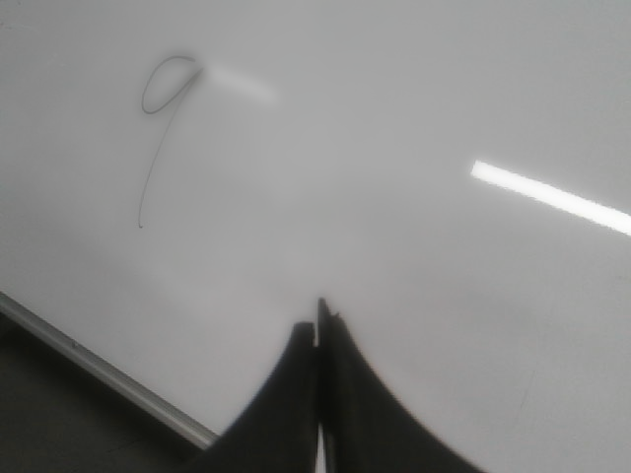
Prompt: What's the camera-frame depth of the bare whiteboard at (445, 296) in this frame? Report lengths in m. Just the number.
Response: 0.337

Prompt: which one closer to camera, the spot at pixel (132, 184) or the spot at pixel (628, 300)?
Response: spot at pixel (628, 300)

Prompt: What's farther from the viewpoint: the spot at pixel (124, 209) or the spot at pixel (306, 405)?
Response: spot at pixel (124, 209)

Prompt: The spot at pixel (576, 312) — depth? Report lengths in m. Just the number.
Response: 0.309

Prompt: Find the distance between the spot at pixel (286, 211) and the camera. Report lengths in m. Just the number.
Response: 0.381

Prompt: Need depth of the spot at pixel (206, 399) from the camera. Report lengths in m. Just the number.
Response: 0.421

